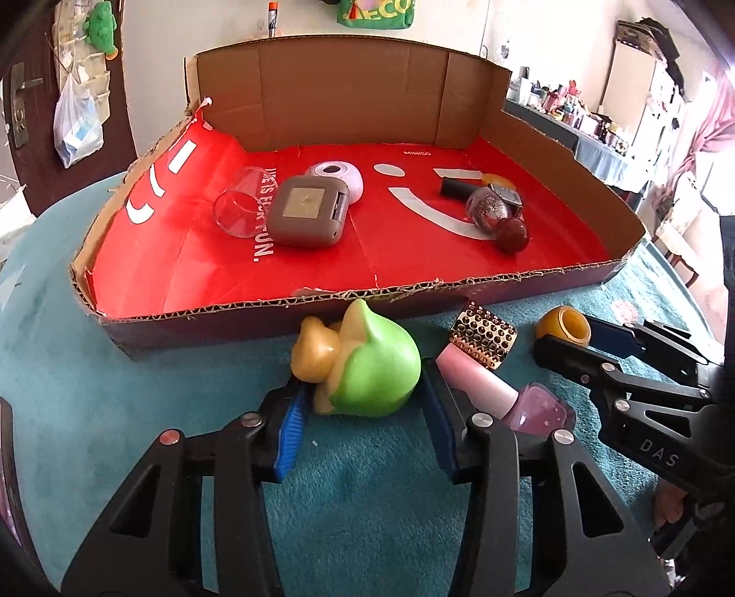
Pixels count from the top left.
Seen from the camera, point (x=322, y=274) lies at a depth of 16.1cm.
Of point (x=137, y=296) and point (x=333, y=223), the camera is closer to point (x=137, y=296).
Point (x=570, y=409) appears at a camera distance of 9.9cm.
Checking point (x=454, y=442) against point (x=477, y=353), the farther from the camera turns out to be point (x=477, y=353).
The real-world distance between point (x=477, y=353) and point (x=137, y=296) is approximately 17.1cm.
Point (x=245, y=336) appears at a camera distance of 12.3cm.
